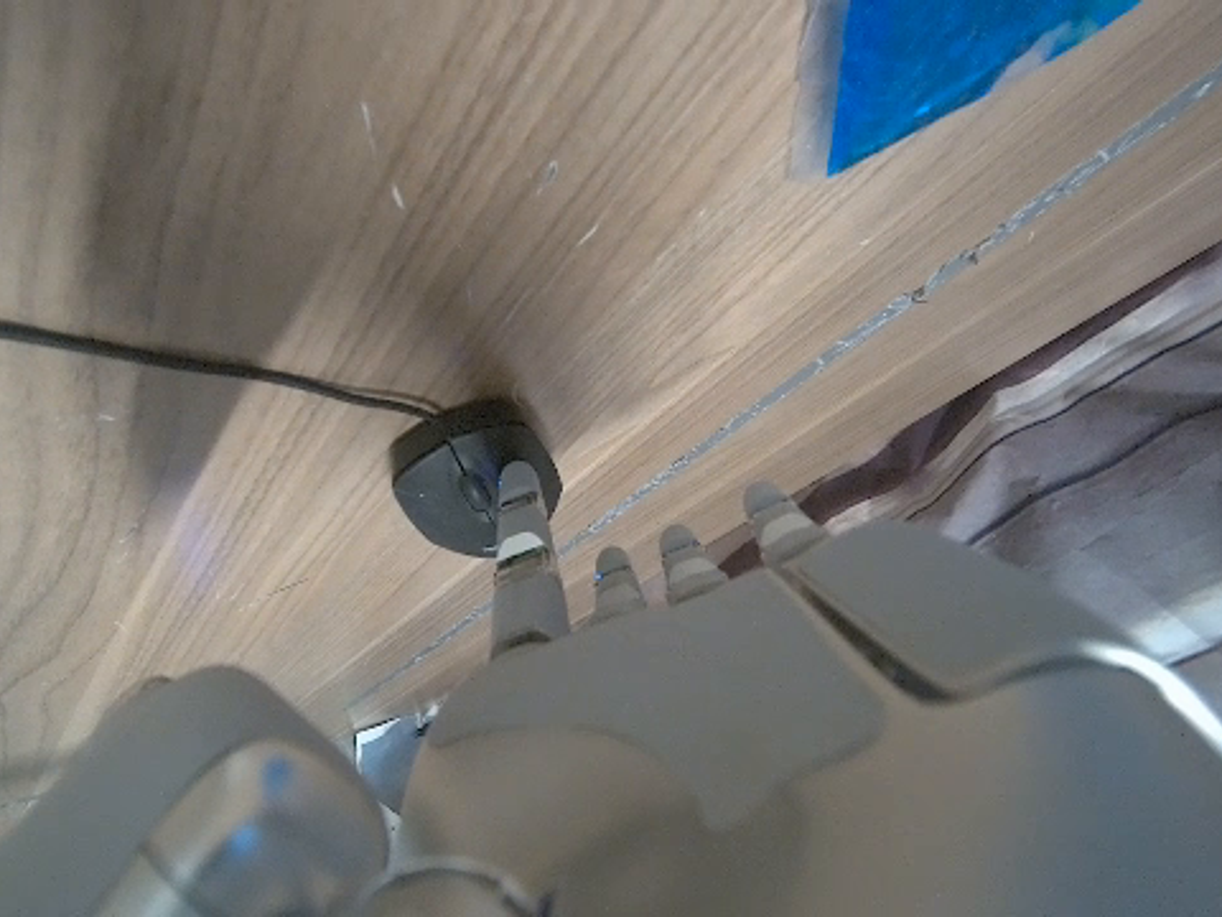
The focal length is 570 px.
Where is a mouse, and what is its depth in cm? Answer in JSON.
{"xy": [456, 447], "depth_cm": 19.0}
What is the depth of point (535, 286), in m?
0.162
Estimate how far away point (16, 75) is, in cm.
8.3
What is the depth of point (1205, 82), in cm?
20.4
